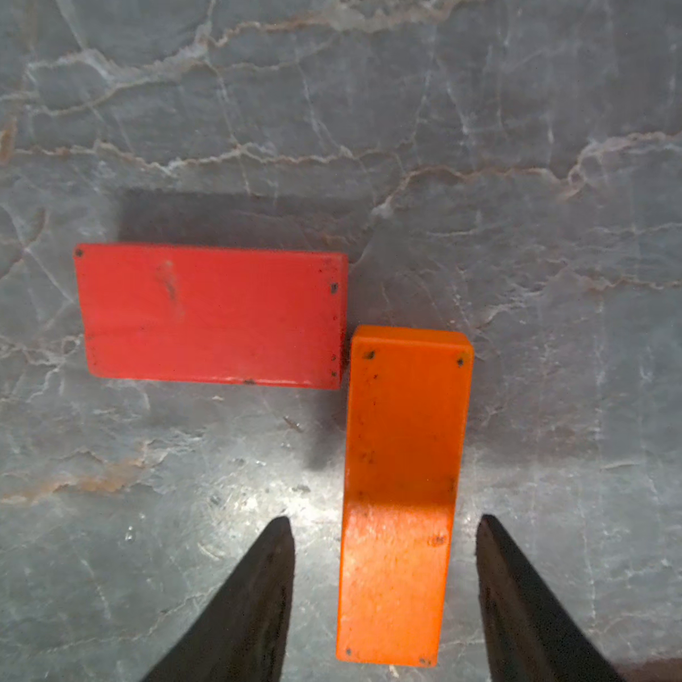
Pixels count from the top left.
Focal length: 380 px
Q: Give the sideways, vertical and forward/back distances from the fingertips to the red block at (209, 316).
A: Left by 42 mm, up by 50 mm, forward by 19 mm
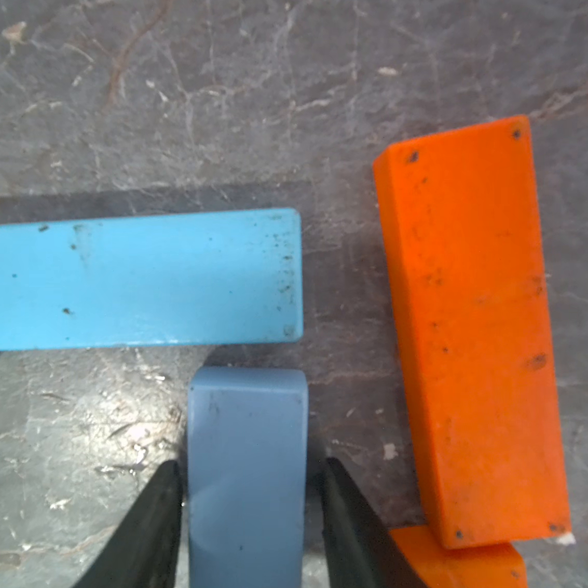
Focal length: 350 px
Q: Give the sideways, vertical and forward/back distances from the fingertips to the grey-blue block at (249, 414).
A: Left by 1 mm, up by 25 mm, forward by 0 mm
